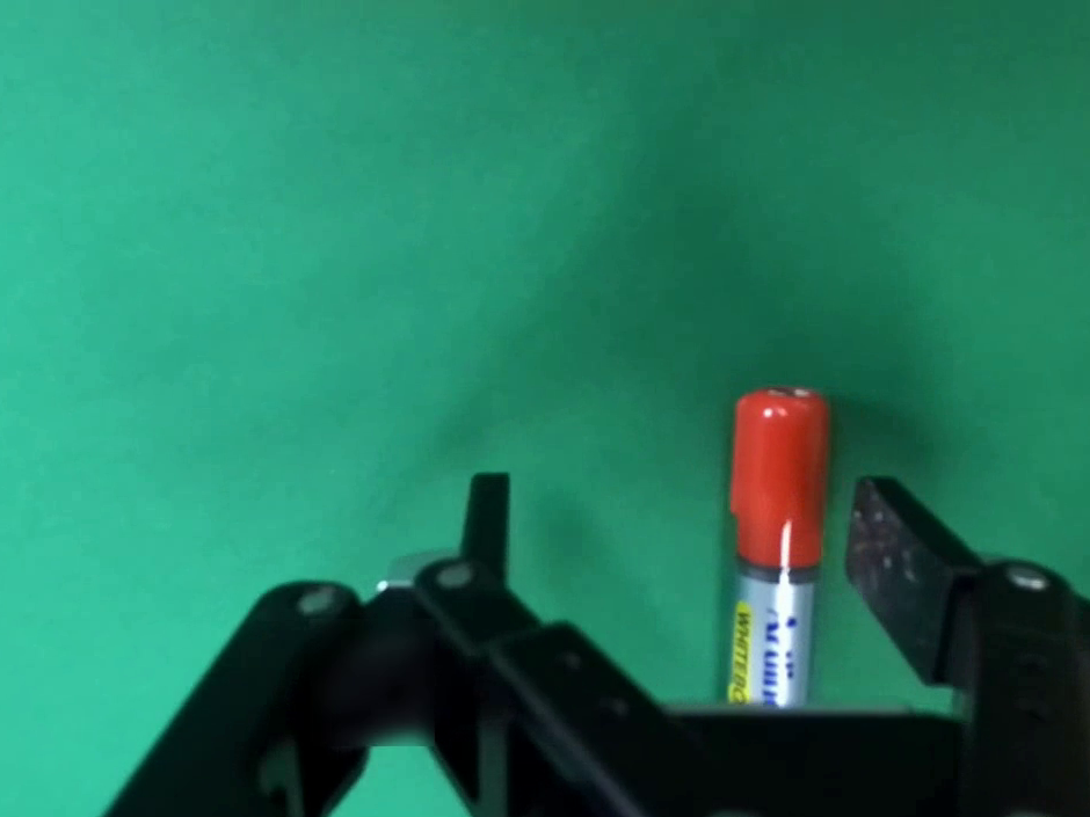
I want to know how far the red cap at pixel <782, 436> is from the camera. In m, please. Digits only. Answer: 0.175
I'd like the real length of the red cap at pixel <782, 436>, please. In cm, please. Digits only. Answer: 3.7
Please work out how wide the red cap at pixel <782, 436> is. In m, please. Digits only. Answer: 0.019
